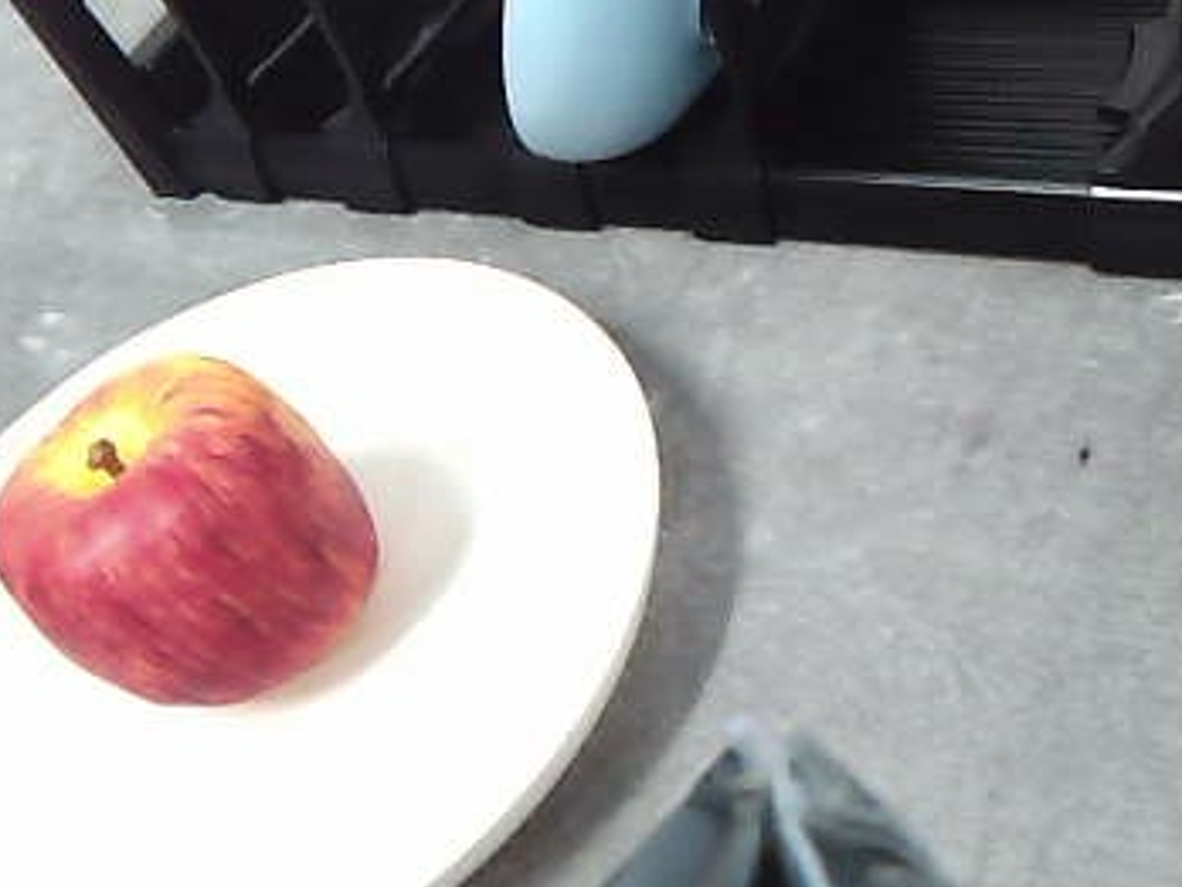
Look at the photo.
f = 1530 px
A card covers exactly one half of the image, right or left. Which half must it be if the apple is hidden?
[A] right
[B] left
[B] left
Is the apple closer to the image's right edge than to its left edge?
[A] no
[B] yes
[A] no
